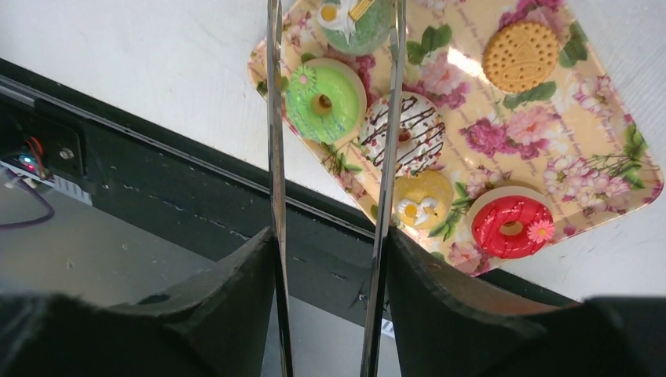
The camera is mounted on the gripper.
Q: one word, left or right: which side of the green iced donut located at (324,94) is the orange biscuit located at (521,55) on in the picture?
A: Right
Q: Determine if the red donut located at (510,212) sits right or left of the green iced donut located at (324,94) in the picture.
A: Right
Q: Is the flowered tray located at (549,139) to the right of the chocolate-drizzled white donut located at (422,125) or to the left of it, in the image?
A: Right
Q: To head to the red donut located at (510,212), should the orange biscuit move down or up in the image?
A: Down
